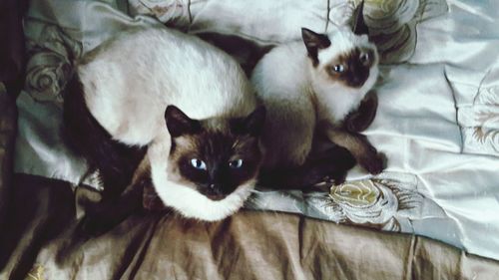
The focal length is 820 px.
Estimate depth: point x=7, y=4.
Estimated at 104.5 centimetres.
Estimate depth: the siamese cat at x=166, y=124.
Estimated at 94.9 centimetres.
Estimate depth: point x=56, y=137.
Estimated at 103.4 centimetres.
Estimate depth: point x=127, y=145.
Estimated at 103.4 centimetres.
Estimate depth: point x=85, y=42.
Estimated at 111.1 centimetres.
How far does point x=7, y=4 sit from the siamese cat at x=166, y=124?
I'd say 28.0 centimetres.
